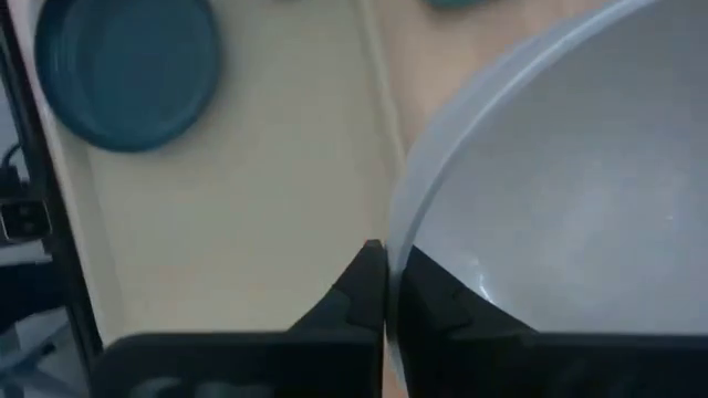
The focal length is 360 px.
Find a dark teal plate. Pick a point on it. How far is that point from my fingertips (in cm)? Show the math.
Where the fingertips would meet: at (387, 257), depth ≈ 10.9 cm
Dark teal plate: at (126, 51), depth ≈ 36.1 cm
Ahead = object depth − fingertip depth = 36.1 − 10.9 = 25.2 cm
Right of the fingertips ≈ -24.1 cm
Down from the fingertips ≈ -16.7 cm
Total distance = √(ahead² + right² + down²) = √(25.2² + (-24.1)² + (-16.7)²) = 38.7 cm
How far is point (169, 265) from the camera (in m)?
0.383
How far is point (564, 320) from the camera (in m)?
0.140
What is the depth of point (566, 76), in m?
0.113
